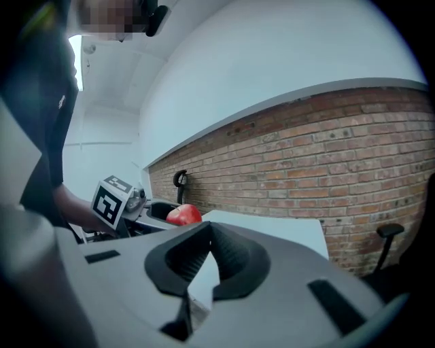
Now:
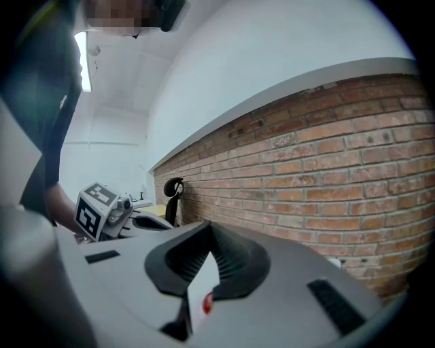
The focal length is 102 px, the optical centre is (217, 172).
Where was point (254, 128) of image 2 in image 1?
[248, 128]
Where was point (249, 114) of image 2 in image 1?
[244, 117]
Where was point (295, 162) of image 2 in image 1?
[277, 152]
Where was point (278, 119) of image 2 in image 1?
[265, 122]
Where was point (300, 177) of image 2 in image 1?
[282, 162]
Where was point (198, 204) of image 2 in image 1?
[201, 192]
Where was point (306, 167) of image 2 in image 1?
[285, 155]
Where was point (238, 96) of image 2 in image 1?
[238, 106]
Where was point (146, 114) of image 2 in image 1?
[137, 112]
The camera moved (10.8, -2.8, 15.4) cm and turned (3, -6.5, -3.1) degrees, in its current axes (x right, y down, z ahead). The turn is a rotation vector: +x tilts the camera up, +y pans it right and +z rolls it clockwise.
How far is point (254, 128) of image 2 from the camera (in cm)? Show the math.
In image 1: (248, 128)
Lens distortion: small
Without the rotation = (248, 128) rotated by (-3, 6.5, 3.1) degrees = (263, 135)
Disparity in x = 263 - 254 = 9 px, too small to triangulate
Estimated depth ≈ 46.8 cm
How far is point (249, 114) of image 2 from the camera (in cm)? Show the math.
In image 1: (244, 117)
Lens distortion: too large to triangulate
Estimated depth ≈ 47.9 cm
